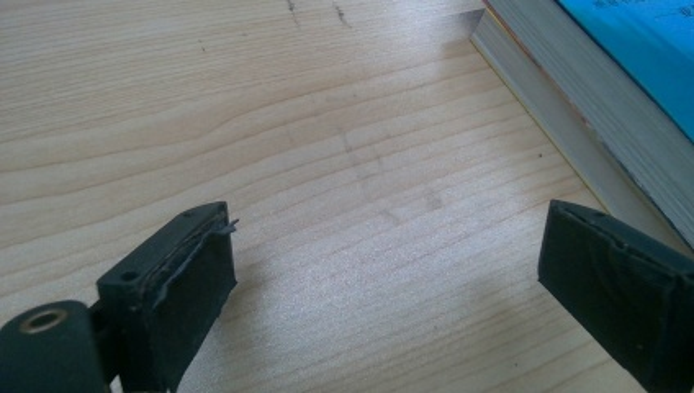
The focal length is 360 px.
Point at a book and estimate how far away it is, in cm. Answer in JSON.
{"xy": [626, 144], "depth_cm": 11.0}
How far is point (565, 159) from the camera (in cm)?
13.5
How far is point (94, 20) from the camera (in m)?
0.154
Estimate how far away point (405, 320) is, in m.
0.106
